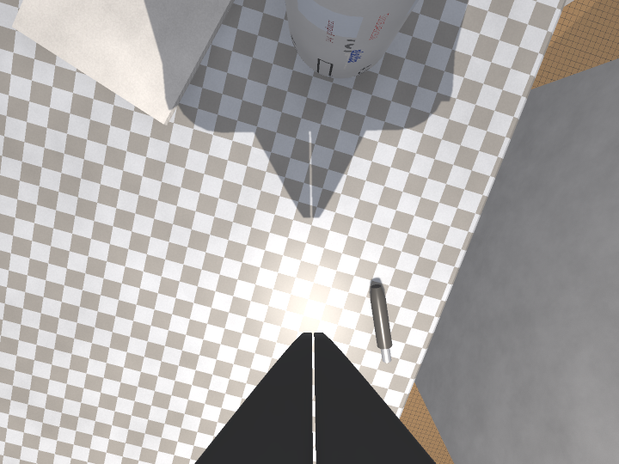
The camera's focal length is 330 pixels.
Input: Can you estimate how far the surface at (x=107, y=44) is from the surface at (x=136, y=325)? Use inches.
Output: 6.2 inches
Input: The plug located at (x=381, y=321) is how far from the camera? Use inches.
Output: 7.5 inches
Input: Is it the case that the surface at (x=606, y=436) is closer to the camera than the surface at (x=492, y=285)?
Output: yes
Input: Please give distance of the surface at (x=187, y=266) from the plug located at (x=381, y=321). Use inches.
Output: 4.7 inches
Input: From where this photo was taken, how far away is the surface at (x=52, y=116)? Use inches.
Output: 7.0 inches
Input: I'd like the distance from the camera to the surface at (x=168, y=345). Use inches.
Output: 8.0 inches
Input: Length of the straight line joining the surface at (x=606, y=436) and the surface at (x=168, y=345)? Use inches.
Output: 18.7 inches
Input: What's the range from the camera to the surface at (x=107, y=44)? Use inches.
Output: 6.5 inches
